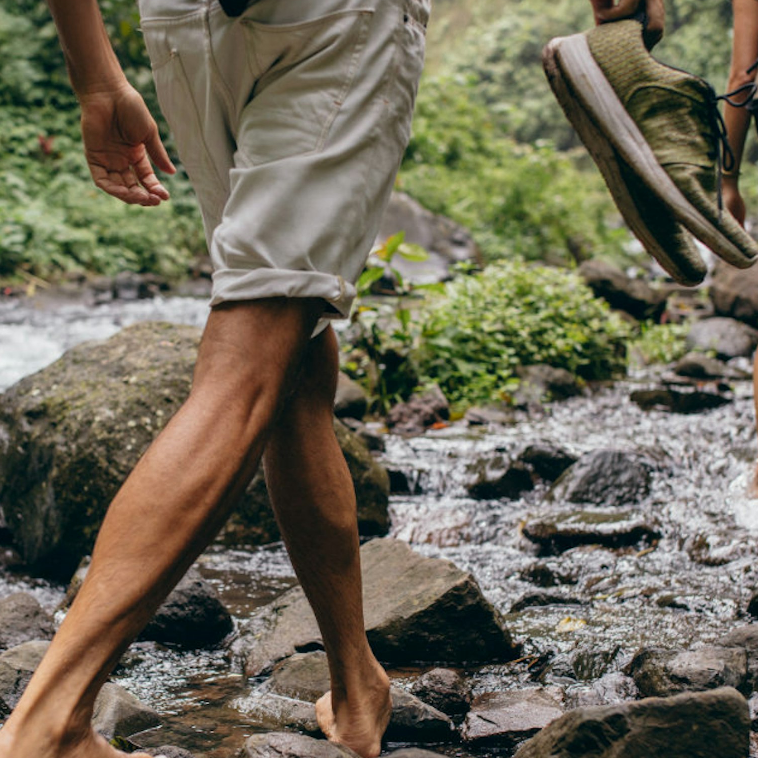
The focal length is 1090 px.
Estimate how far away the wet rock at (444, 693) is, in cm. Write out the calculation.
Opposite edges: (416, 679), (469, 709)
Physical size ≈ 13.8 cm
Size in the image = √((469 − 416)² + (709 − 679)²) = 61 px
Distance = focal length × physical size / size in the image = 1090 × 13.8 / 61 = 246.6 cm
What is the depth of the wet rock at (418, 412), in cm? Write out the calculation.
Opposite edges: (390, 429), (445, 396)
Physical size ≈ 35.2 cm
Size in the image = √((445 − 390)² + (429 − 396)²) = 64 px
Distance = focal length × physical size / size in the image = 1090 × 35.2 / 64 = 599.5 cm
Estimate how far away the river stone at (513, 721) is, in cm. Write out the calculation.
Opposite edges: (463, 725), (562, 712)
Physical size ≈ 20.7 cm
Size in the image = √((562 − 463)² + (725 − 712)²) = 100 px
Distance = focal length × physical size / size in the image = 1090 × 20.7 / 100 = 225.6 cm
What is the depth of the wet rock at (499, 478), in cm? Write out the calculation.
Opposite edges: (465, 483), (534, 483)
Physical size ≈ 29.8 cm
Size in the image = 534 − 465 = 69 px
Distance = focal length × physical size / size in the image = 1090 × 29.8 / 69 = 470.8 cm
